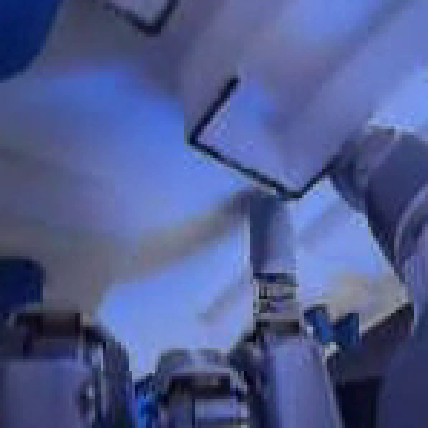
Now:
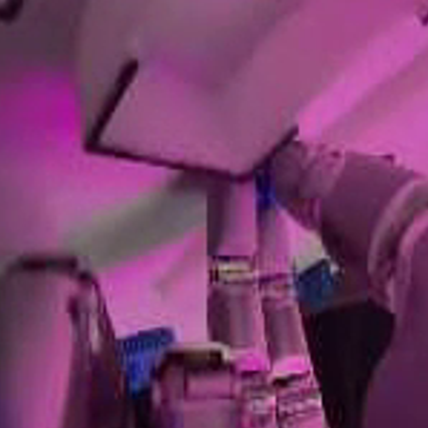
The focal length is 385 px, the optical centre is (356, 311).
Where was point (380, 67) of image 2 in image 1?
[407, 120]
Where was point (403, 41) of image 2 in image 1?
[424, 95]
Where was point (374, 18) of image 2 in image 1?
[400, 70]
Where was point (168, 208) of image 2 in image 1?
[229, 231]
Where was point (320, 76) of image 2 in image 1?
[360, 114]
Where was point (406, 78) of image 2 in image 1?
out of view
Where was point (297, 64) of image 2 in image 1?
[343, 106]
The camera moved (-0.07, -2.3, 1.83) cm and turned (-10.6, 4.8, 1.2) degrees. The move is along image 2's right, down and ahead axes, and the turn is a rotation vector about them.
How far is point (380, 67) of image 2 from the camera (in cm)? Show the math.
Match in image 1: (407, 120)
Lens distortion: too large to triangulate
Depth by eye ~ 10.3 cm
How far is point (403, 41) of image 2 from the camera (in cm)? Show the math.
Match in image 1: (424, 95)
Lens distortion: too large to triangulate
Depth by eye ~ 9.7 cm
